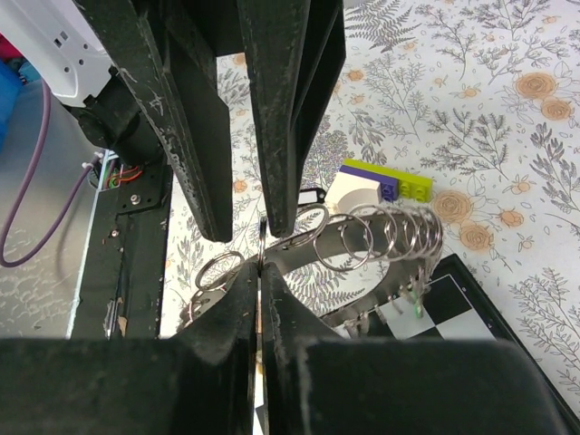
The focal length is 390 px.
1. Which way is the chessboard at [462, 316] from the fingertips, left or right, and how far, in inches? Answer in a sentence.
The arm's lateral step to align the jaws with the chessboard at [462, 316] is 6.9 inches to the right.
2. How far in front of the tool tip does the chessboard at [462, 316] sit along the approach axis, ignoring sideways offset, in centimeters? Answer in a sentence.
Counting only the direction the gripper points, the chessboard at [462, 316] is ahead of the jaw tips by 7.2 centimeters.
